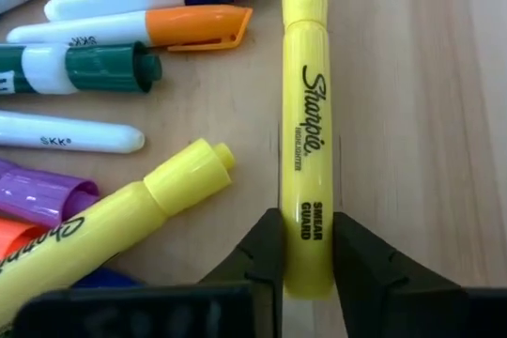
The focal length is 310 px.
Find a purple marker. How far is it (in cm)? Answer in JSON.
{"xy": [43, 196], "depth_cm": 9.4}
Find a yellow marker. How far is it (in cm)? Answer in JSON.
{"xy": [43, 268], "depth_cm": 8.2}
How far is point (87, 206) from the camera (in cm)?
9.8
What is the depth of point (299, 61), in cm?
10.1
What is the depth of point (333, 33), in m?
0.121
